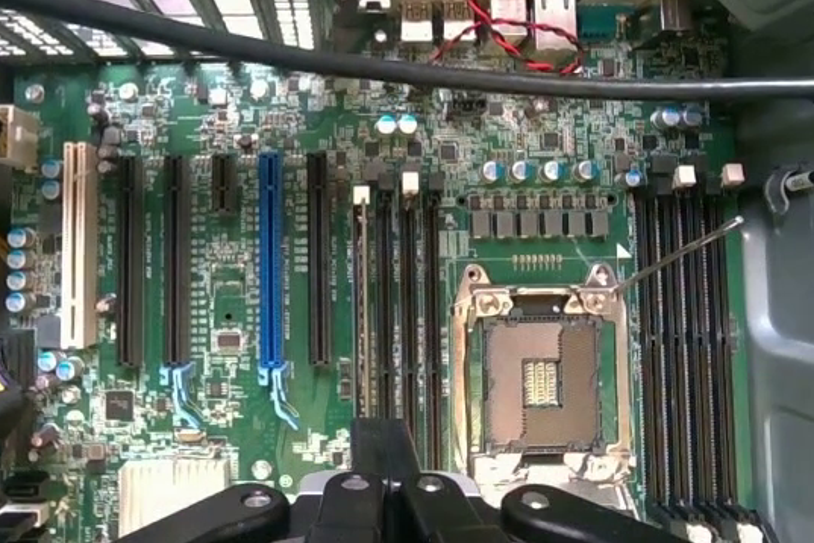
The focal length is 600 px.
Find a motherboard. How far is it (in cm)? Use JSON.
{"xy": [262, 255], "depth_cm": 25.2}
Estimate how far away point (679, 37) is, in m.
0.27
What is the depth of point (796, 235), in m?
0.24
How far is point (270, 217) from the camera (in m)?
0.26
